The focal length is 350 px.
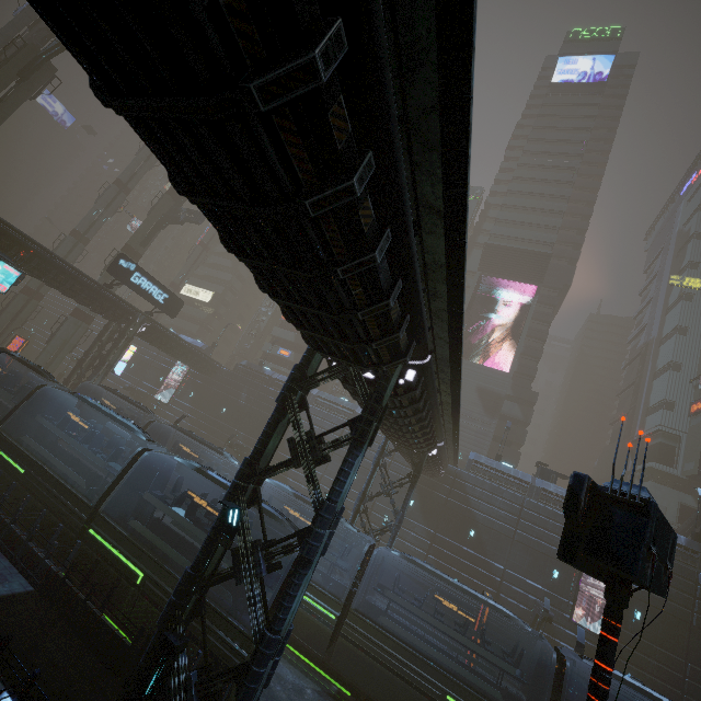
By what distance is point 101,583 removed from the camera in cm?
1250

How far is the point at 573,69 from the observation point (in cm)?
6091

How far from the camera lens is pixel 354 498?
34344mm

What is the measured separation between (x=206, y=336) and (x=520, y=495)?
58.5m

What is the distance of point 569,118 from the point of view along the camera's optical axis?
58.8 metres

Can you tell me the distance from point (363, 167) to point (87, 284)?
109 feet

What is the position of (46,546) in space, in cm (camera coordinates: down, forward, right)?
(716, 1283, -1112)

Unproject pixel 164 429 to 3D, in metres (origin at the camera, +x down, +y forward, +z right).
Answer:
(5.55, 24.48, -12.97)

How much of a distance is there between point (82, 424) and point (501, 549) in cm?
3157

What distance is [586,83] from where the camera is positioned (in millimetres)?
59938

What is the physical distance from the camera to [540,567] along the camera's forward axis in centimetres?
2855

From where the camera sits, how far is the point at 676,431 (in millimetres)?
46094

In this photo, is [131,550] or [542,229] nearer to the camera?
[131,550]

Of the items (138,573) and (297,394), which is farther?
(138,573)

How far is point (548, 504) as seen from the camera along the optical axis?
30.5 metres

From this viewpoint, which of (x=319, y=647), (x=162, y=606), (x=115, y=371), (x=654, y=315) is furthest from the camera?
(x=654, y=315)

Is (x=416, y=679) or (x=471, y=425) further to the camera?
(x=471, y=425)

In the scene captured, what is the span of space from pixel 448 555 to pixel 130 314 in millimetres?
36140

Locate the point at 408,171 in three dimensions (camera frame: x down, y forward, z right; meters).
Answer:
(-2.85, 5.59, 0.92)

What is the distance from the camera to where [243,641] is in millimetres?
10492

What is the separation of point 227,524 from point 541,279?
176 ft

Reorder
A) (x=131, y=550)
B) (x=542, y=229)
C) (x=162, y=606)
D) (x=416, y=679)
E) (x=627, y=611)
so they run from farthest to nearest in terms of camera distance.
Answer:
(x=542, y=229) → (x=627, y=611) → (x=416, y=679) → (x=131, y=550) → (x=162, y=606)

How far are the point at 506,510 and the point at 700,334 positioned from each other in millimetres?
44379
